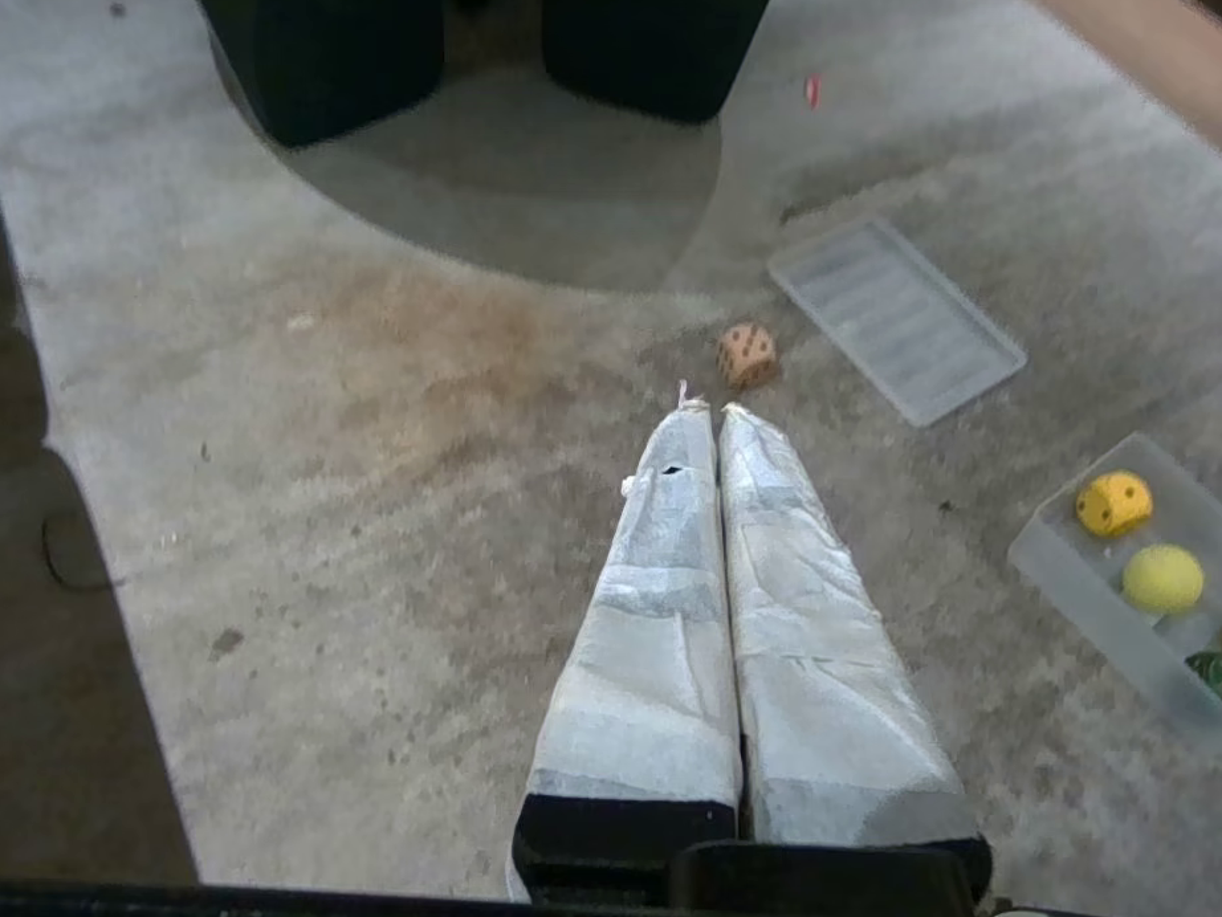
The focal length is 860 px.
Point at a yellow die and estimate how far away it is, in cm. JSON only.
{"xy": [1116, 506], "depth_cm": 83.8}
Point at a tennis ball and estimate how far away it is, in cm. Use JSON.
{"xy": [1164, 573], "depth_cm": 80.0}
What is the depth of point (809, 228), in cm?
106.5
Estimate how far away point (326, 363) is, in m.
0.873
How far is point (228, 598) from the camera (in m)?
0.738
